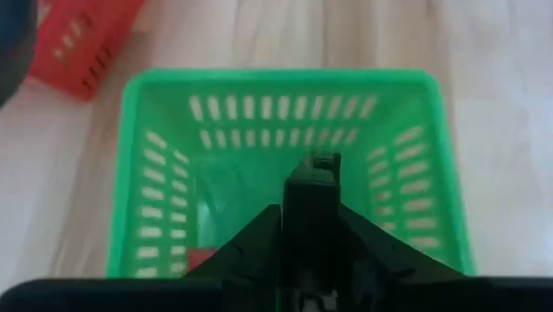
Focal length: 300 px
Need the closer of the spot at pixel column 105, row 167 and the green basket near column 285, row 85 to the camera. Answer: The green basket near column 285, row 85.
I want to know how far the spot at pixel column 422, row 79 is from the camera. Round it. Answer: 4 inches.
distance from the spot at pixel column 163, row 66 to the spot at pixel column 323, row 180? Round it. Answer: 5 inches.
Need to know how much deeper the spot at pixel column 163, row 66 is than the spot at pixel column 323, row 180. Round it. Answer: 3 inches.
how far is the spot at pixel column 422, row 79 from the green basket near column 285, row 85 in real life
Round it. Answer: 2 inches.
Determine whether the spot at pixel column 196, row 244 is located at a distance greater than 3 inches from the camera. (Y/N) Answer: Y.
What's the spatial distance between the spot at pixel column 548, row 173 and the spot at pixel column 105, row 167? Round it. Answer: 9 inches.
